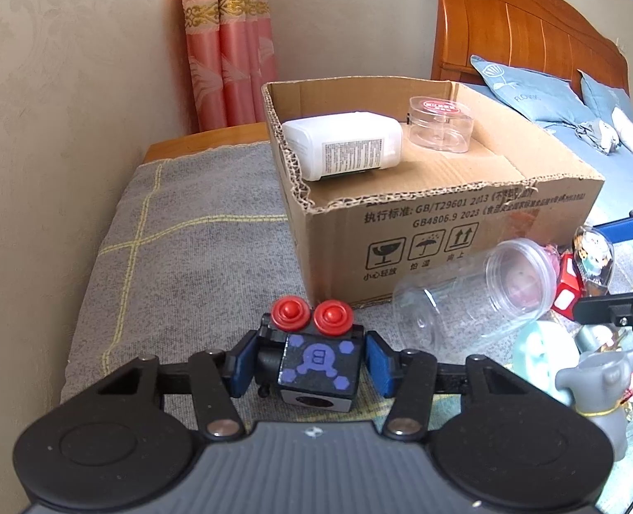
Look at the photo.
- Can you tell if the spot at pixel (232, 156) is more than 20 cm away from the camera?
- Yes
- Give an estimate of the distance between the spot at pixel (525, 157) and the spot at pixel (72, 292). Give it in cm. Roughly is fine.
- Around 43 cm, point to point.
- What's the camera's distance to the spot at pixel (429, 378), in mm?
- The depth is 81 mm.
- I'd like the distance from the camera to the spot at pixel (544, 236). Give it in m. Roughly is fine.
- The depth is 0.18 m.
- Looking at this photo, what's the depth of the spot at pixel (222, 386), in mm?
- Roughly 77 mm from the viewpoint.
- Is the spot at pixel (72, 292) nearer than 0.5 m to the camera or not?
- Yes
